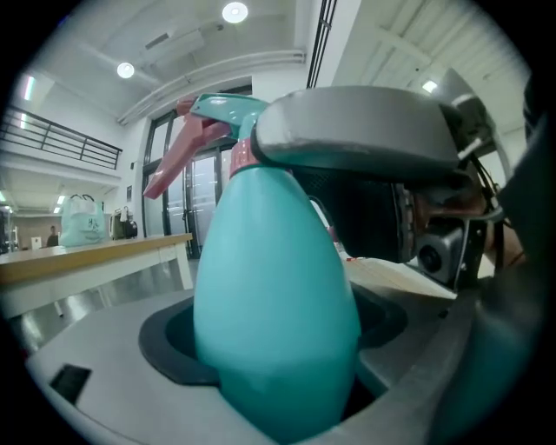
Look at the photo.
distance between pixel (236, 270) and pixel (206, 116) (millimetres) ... 134
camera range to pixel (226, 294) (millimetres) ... 40
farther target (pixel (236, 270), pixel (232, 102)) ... pixel (232, 102)
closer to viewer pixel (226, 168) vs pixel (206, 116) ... pixel (206, 116)
